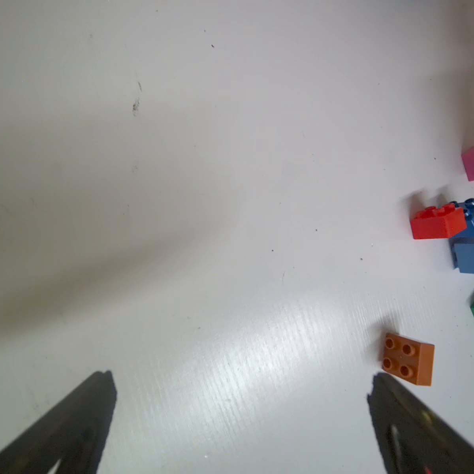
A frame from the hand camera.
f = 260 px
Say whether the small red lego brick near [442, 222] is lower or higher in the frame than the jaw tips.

In the frame, the small red lego brick near [442, 222] appears higher than the jaw tips.

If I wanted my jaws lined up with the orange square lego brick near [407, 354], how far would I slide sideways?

It comes to 14.2 centimetres to the right.

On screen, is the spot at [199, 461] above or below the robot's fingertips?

In the image, the spot at [199, 461] is below the robot's fingertips.

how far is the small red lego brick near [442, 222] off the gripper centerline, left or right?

18.0 centimetres to the right, more or less.

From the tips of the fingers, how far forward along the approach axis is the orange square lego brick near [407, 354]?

9.7 centimetres along the approach axis.

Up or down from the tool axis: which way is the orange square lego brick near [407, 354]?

Shift down.

